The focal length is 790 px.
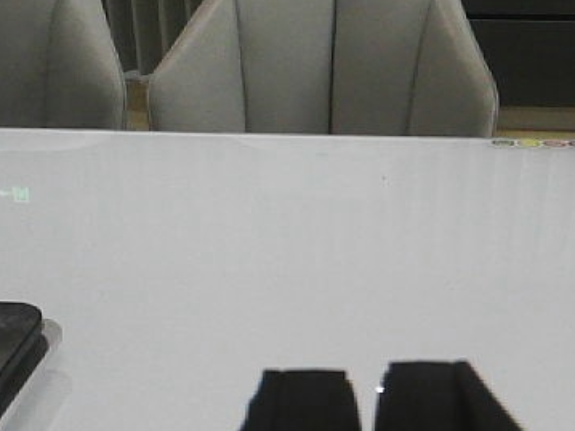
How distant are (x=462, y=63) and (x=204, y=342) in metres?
0.664

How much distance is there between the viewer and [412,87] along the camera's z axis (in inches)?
43.57

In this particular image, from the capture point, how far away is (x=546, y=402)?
43.3 centimetres

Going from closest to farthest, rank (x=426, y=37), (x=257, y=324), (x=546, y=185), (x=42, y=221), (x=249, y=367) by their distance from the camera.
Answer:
(x=249, y=367)
(x=257, y=324)
(x=42, y=221)
(x=546, y=185)
(x=426, y=37)

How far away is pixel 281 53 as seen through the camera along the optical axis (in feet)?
3.783

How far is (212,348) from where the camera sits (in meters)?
0.491

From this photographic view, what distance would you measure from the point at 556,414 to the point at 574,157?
445 mm

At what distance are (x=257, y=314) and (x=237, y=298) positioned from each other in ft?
0.082

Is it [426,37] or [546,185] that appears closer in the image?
[546,185]

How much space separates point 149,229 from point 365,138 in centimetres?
31.1

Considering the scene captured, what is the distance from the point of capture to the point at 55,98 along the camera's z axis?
1145 millimetres

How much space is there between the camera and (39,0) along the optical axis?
115.4cm

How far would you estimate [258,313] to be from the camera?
0.531 m

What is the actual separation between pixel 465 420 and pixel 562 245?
21.45 inches

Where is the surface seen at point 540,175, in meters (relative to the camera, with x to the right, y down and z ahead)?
(0.250, -0.040, 0.763)

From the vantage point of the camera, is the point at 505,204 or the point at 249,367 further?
the point at 505,204

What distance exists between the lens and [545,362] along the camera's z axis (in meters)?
0.469

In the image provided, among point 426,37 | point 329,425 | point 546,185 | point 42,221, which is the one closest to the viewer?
point 329,425

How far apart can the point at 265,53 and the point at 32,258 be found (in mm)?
622

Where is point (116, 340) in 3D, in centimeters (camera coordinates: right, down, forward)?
(-10.6, 7.8, 50.3)

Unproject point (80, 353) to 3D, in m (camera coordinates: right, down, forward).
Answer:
(-0.124, 0.083, 0.490)

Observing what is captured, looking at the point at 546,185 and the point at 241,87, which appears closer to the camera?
the point at 546,185

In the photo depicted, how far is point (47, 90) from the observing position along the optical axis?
115.7 cm
